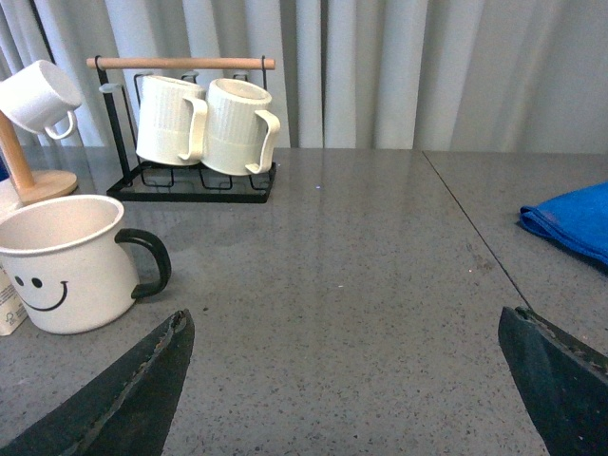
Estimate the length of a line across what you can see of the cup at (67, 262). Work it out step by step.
Actual size ≈ 11.6 cm
Edges: (53, 199), (84, 331)
Apparent size = sqrt((84 - 53)^2 + (331 - 199)^2) = 136 px
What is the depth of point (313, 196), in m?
0.552
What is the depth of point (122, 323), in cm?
32.0
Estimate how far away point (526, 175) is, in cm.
62.2
